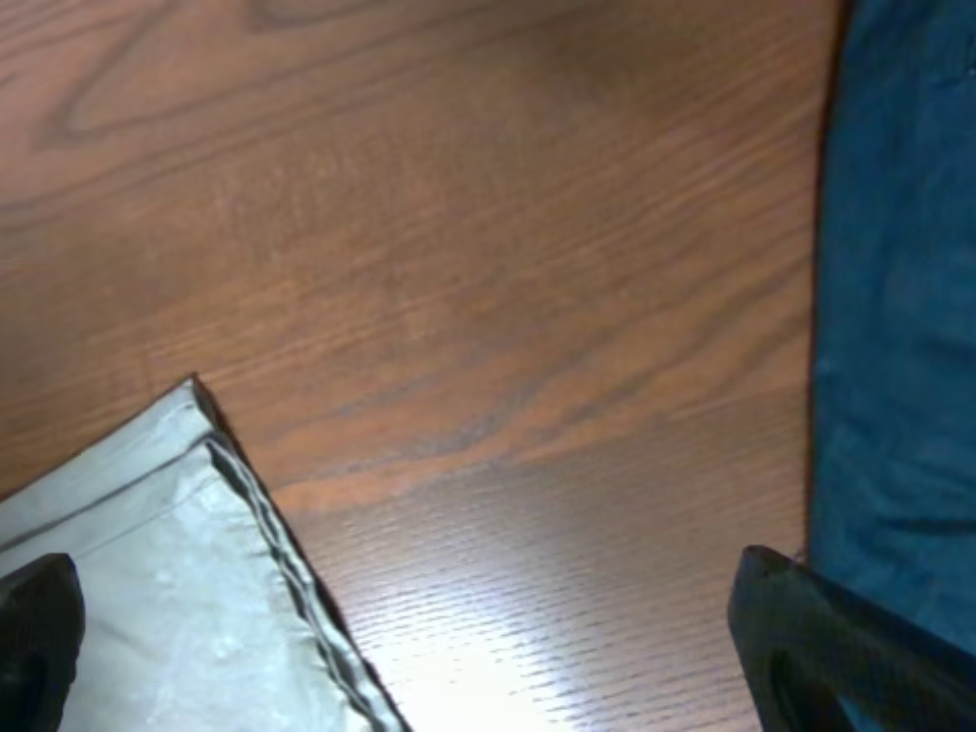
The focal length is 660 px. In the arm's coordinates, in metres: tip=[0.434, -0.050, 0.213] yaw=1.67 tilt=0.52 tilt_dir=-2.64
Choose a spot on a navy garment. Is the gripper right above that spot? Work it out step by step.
Navy garment: at (932, 517)
Where the gripper would land: (504, 458)
Offset right in the image ≈ 0.171 m
Offset up in the image ≈ -0.018 m
Image right, in the arm's axes = (cos(yaw), sin(yaw)) = (cos(1.67), sin(1.67)) = (-0.099, 0.995)
Image up, in the arm's axes = (-sin(yaw), cos(yaw)) = (-0.995, -0.099)
Move = offset right * image right + offset up * image up = 0.171 * (-0.099, 0.995) + (-0.018) * (-0.995, -0.099) = (0.001, 0.172) m
Target = tip + move = (0.434, -0.050) + (0.001, 0.172) = (0.435, 0.122) m
Length of the move = sqrt(0.001^2 + 0.172^2) = 0.172 m
Lined up (within 0.02 m)? 0.172 >= 0.02, so no
